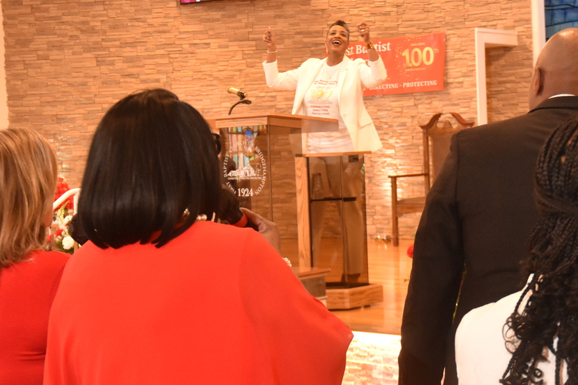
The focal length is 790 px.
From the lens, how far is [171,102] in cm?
135

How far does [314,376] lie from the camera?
140cm

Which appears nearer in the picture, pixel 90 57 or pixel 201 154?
pixel 201 154

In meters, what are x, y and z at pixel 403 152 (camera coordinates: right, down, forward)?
(1.45, -0.51, 10.00)

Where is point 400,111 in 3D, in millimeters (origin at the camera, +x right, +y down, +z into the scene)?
(1420, -1032, 10036)

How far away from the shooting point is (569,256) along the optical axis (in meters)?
1.03

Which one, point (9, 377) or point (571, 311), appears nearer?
point (571, 311)

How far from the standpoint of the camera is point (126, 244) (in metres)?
1.31

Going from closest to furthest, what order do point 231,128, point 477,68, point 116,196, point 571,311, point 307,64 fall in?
1. point 571,311
2. point 116,196
3. point 231,128
4. point 307,64
5. point 477,68

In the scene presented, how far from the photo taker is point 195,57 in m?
10.3

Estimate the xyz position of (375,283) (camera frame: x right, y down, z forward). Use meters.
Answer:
(0.66, 0.70, 6.02)

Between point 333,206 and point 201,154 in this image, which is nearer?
point 201,154

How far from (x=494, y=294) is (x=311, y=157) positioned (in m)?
3.78

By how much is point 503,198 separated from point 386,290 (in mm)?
4556

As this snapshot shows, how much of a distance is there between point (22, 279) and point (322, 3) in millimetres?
8997

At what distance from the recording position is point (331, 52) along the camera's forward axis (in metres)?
5.75

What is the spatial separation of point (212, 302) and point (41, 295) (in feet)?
1.78

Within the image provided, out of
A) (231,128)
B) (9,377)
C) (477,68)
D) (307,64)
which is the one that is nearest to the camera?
(9,377)

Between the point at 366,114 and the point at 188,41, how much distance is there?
506 centimetres

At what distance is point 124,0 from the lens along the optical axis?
33.9ft

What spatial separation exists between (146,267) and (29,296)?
472 mm

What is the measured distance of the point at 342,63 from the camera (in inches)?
229

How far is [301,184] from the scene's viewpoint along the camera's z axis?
5.35m
